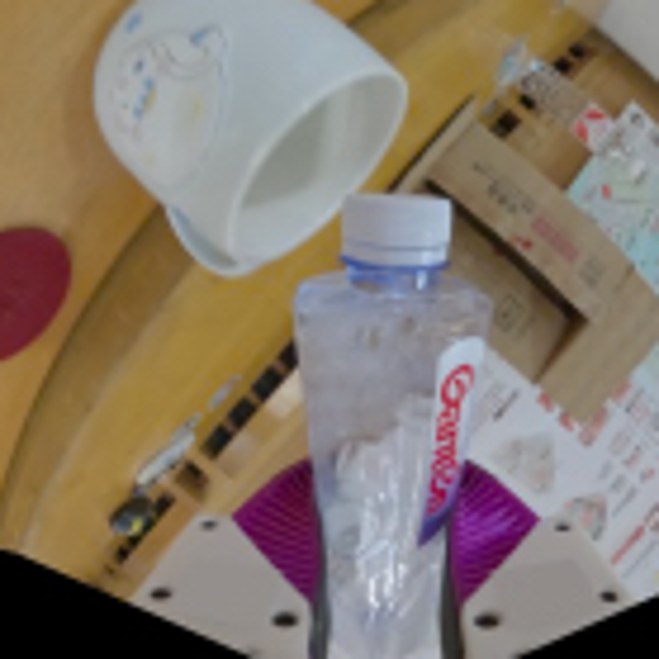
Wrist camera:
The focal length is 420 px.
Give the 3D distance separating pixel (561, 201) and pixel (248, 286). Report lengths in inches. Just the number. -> 16.1
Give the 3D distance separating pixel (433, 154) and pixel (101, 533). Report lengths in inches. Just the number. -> 27.6
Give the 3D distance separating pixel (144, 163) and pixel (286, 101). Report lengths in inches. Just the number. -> 2.1
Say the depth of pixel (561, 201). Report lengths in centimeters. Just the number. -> 45.7
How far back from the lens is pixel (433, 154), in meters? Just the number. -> 0.448
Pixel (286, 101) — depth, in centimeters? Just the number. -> 8.8
